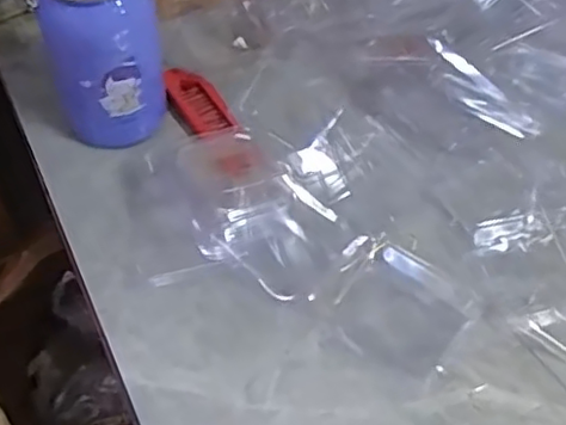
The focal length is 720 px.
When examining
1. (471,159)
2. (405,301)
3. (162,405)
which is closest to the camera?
(162,405)

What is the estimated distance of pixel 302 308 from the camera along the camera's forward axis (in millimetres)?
453

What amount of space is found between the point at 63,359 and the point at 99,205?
405 millimetres

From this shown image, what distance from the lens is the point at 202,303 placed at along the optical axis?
17.73 inches

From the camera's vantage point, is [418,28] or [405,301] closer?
[405,301]

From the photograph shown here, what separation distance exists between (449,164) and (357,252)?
9.7 cm

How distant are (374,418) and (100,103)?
26.1 cm

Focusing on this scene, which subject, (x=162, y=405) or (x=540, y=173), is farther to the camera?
(x=540, y=173)

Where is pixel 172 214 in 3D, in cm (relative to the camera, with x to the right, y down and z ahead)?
(-7.4, 0.1, 48.5)

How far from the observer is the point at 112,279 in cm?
46.2

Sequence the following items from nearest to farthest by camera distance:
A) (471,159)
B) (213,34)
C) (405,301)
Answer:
(405,301) → (471,159) → (213,34)

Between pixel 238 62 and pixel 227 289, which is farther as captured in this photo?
pixel 238 62

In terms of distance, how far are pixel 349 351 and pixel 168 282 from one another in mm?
119

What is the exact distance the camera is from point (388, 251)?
47.5cm

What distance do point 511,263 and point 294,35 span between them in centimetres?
24.1

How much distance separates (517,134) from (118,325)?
0.297 m

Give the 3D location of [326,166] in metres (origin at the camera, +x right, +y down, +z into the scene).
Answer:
(0.030, -0.033, 0.510)

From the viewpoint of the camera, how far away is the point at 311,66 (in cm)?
56.3

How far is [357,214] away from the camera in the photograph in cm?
49.0

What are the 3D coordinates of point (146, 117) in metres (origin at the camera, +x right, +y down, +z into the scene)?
(-0.099, -0.068, 0.513)

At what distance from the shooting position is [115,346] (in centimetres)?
43.4

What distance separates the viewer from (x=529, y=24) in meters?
0.507

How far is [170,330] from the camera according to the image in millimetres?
440
